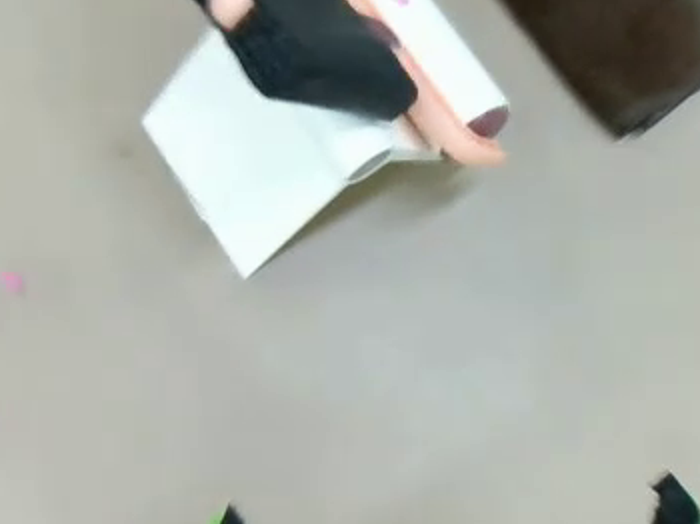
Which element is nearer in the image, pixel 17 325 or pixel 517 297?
pixel 17 325

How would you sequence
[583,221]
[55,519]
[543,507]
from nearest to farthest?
[55,519] → [543,507] → [583,221]

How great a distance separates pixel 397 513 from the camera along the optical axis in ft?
1.144

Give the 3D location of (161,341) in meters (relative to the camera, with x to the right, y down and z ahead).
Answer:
(-0.095, 0.039, 0.354)

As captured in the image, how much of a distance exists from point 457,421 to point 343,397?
60 millimetres

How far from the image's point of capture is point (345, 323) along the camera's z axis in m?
0.368

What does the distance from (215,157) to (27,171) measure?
108 mm

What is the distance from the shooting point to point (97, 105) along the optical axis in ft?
1.238

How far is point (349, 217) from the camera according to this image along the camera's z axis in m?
0.381

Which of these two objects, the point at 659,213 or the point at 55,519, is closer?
the point at 55,519

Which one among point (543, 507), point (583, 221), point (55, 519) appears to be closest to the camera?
point (55, 519)

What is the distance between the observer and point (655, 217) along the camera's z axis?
0.407 metres

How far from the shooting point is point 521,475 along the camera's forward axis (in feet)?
1.185

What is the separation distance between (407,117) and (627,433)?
0.211 meters

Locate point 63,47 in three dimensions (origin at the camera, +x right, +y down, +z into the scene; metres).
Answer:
(-0.165, -0.123, 0.383)

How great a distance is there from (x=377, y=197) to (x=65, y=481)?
218mm

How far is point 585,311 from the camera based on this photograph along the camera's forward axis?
0.387 m

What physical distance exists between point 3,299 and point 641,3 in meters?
0.421

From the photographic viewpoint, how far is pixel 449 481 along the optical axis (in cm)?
35.6

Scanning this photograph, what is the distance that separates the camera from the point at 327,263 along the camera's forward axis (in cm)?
37.4

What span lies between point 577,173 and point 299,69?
23.2 centimetres

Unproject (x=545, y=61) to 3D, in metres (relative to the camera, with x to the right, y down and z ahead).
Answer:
(0.118, -0.123, 0.420)

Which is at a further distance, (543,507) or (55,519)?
(543,507)
